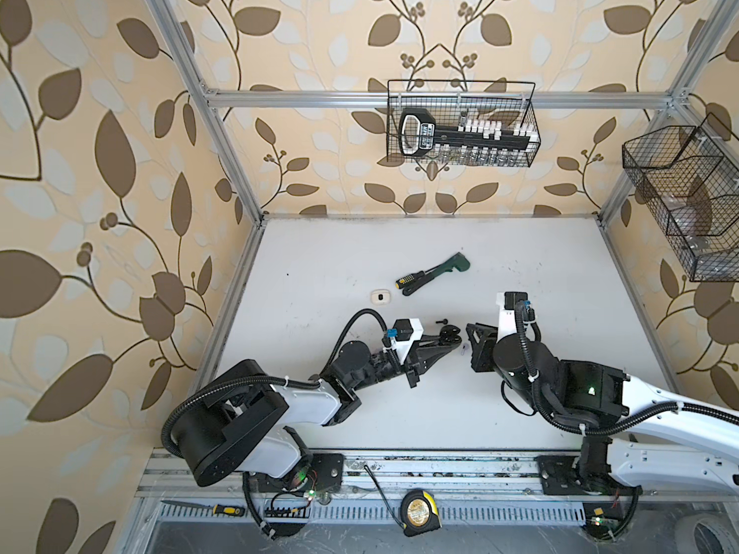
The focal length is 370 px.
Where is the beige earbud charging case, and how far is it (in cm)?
(378, 297), 100.3 cm
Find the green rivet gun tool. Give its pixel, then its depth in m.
(409, 283), 1.038 m
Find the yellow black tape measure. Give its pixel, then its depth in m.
(419, 514), 0.680 m
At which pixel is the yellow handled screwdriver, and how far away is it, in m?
(217, 509), 0.702 m
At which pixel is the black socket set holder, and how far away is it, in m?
(419, 134), 0.848 m
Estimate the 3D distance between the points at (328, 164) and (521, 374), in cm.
84.7
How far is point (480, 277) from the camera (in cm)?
107.5
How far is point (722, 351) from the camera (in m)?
0.804
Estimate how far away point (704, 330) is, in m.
0.852
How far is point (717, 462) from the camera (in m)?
0.509
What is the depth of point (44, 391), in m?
0.553
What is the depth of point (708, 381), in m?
0.832
